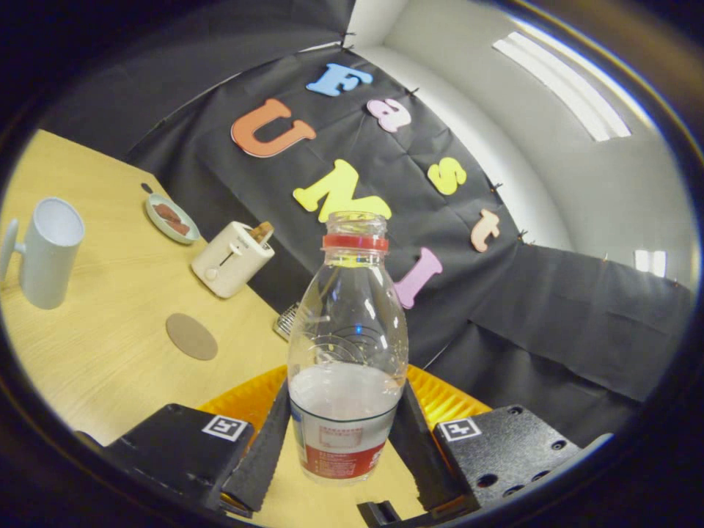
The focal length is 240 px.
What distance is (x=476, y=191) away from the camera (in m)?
1.193

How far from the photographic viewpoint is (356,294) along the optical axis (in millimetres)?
101

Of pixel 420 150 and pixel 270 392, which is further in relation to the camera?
pixel 420 150

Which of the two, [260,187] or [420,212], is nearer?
[260,187]

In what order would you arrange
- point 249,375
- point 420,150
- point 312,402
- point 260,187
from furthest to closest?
point 420,150
point 260,187
point 249,375
point 312,402

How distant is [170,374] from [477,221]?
1425mm

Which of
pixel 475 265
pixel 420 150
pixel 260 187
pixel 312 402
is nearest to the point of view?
pixel 312 402

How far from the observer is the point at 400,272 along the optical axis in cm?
102.5

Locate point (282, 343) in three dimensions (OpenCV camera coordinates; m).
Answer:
(-0.177, 0.233, 0.568)

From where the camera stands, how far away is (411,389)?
104 mm

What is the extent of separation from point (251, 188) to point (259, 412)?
0.874 metres

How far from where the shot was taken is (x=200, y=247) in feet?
2.051

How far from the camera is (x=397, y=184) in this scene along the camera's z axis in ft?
3.306

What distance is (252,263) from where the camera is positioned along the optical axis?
19.63 inches

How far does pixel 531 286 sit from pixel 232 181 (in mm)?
1510

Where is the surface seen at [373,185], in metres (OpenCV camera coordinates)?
(0.093, -0.381, 0.972)

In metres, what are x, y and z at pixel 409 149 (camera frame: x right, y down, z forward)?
(0.282, -0.638, 1.025)

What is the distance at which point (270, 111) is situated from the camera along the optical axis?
78.3 centimetres

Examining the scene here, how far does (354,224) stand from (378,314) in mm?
46

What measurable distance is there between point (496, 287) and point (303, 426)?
1.387m

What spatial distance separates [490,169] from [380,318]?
5.350 feet

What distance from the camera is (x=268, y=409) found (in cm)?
8.4

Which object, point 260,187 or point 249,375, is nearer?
point 249,375
